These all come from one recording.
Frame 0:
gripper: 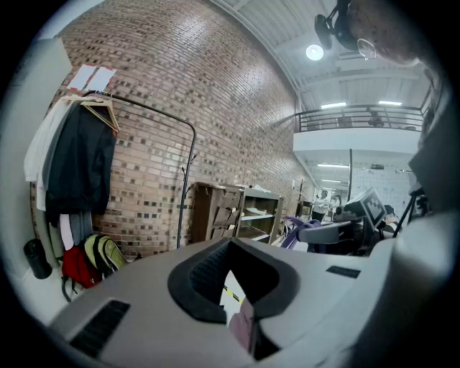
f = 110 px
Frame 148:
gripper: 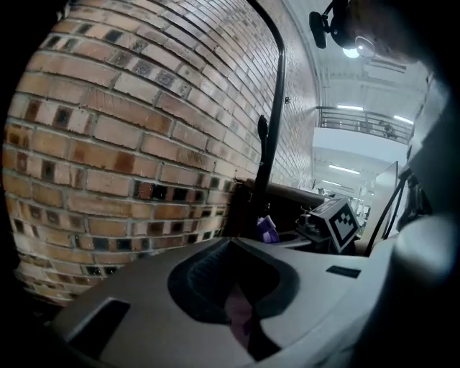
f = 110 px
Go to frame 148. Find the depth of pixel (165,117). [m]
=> The camera is 0.24 metres from pixel (165,117).
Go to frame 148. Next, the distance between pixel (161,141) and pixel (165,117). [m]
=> roughly 0.07 metres
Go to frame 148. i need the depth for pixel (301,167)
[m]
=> Roughly 1.80 metres.
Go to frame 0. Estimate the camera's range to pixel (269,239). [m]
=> That's 1.49 metres.
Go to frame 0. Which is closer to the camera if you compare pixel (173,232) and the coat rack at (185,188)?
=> The coat rack at (185,188) sits closer.
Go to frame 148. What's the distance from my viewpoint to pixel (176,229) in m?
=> I'd estimate 0.35 metres.
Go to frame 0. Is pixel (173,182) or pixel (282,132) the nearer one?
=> That would be pixel (173,182).
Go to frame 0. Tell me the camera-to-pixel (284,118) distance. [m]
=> Approximately 2.68 metres.
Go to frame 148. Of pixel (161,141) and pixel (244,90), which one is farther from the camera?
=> That's pixel (244,90).
